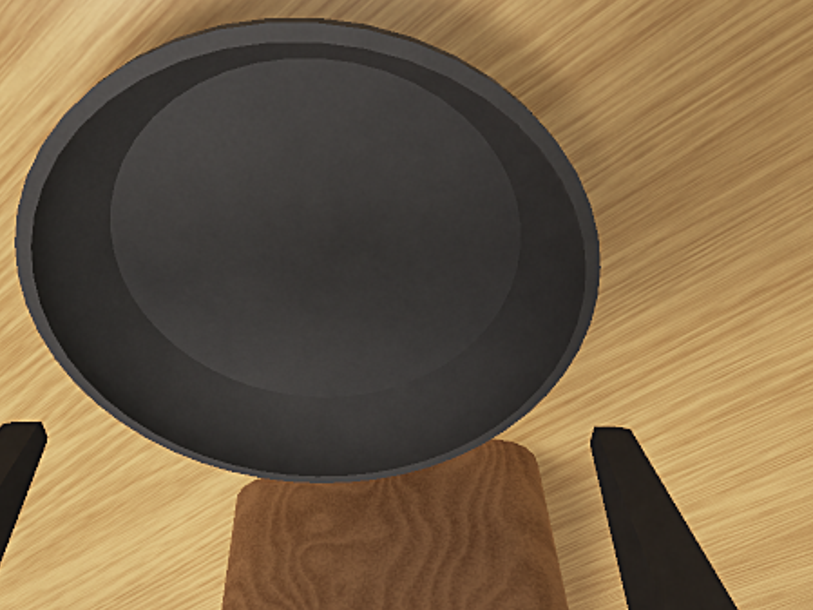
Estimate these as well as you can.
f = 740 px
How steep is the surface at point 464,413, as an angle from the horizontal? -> 65°
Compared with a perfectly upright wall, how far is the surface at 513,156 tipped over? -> 39°
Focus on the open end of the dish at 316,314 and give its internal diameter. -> 4.3 in
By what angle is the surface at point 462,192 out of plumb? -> 90°
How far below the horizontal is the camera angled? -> 50°
